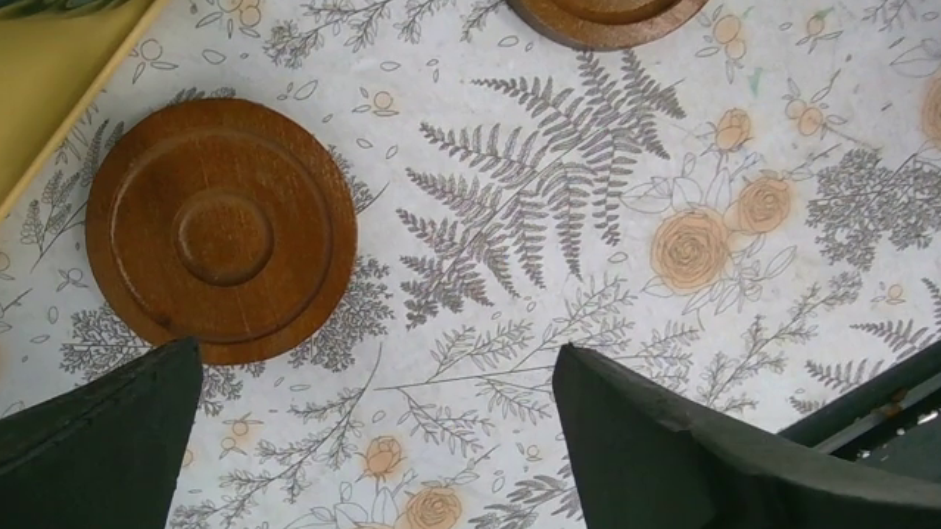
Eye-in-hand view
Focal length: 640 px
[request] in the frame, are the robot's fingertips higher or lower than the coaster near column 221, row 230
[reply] In the frame, the robot's fingertips appear lower than the coaster near column 221, row 230.
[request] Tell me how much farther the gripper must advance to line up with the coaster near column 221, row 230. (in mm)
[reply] 103 mm more.
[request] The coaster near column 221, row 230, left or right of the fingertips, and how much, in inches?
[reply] 2.6 in to the left, approximately.
